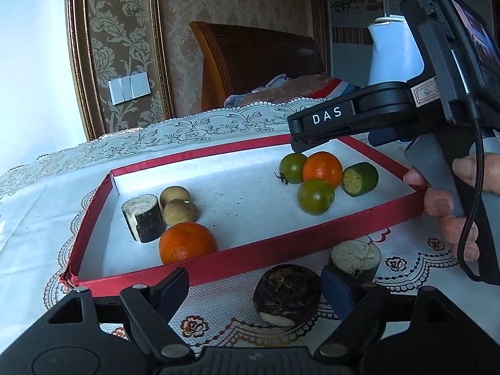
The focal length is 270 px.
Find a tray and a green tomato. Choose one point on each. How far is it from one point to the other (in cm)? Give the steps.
Tray: pixel (257, 221), depth ~ 24.5 cm
Green tomato: pixel (316, 192), depth ~ 23.3 cm
Difference across the image ~ 5.9 cm
Depth difference = 24.5 - 23.3 = 1.2 cm
Straight-line distance = sqrt(difference across the image**2 + depth difference**2) = sqrt(5.9**2 + 1.2**2) = 6.0 cm
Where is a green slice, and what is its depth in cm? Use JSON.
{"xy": [359, 177], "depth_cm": 25.6}
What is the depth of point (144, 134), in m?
0.540
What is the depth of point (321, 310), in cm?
16.3
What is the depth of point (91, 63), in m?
0.648
